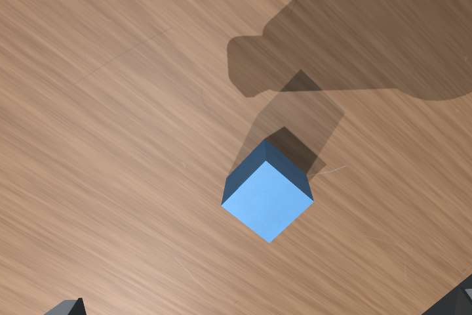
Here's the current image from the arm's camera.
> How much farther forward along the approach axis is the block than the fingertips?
10.8 cm.
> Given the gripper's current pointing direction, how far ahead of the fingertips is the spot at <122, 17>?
14.5 cm.
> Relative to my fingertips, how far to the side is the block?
0.1 cm to the left.
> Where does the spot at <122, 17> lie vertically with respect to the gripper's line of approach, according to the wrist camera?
7.4 cm up.
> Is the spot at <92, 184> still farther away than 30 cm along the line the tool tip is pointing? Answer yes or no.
No.
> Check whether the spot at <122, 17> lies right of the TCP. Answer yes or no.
No.
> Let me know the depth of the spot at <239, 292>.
28.8 cm.
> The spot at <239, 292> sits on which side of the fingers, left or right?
Left.
